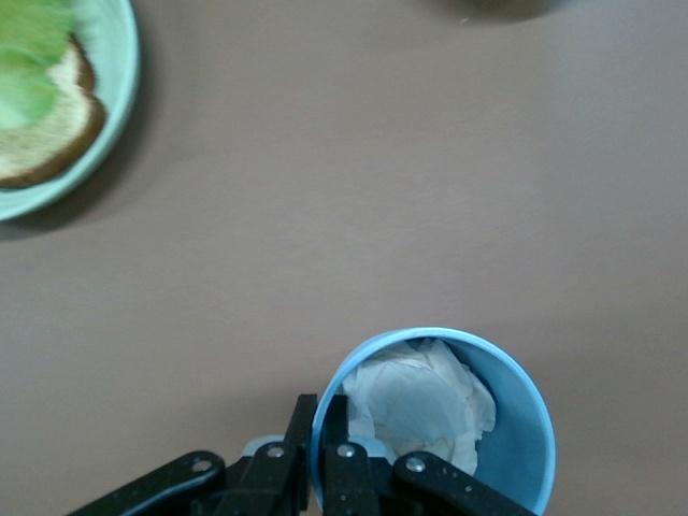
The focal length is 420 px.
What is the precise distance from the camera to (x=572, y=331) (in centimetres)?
23.0

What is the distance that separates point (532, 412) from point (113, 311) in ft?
0.77

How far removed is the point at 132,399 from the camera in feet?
0.81

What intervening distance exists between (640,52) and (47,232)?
378 mm

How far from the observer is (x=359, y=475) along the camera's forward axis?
0.10 metres

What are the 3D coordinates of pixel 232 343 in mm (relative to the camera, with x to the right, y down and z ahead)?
(-68, 48, 245)

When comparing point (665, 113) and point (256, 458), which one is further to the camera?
point (665, 113)

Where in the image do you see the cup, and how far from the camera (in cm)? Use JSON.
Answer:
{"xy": [504, 429], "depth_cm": 16.4}

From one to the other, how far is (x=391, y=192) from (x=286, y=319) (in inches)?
3.82

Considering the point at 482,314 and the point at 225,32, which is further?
the point at 225,32

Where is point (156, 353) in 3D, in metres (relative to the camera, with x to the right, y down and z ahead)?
(-0.115, 0.054, 0.249)

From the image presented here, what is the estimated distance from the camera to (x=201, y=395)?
0.24 metres

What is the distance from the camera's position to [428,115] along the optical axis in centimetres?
25.0

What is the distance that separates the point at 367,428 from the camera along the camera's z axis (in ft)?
0.51

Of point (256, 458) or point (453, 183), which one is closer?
point (256, 458)

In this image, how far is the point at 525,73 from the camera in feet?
0.81

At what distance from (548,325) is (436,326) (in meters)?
0.06

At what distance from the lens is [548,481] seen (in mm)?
141
